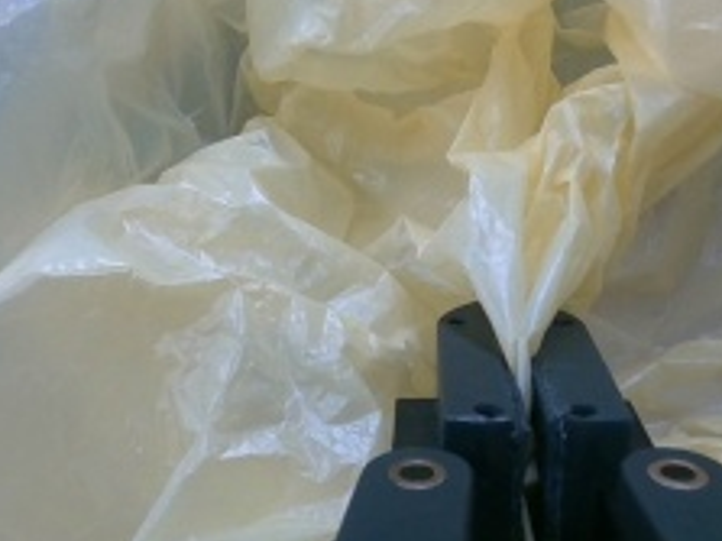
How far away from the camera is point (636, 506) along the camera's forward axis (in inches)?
2.56

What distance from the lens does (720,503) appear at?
63mm

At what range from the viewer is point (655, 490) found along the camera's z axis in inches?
2.59

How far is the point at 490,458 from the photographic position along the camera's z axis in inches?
3.09

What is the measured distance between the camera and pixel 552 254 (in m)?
0.102

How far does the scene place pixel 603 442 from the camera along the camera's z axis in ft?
0.247

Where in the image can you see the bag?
(244, 280)
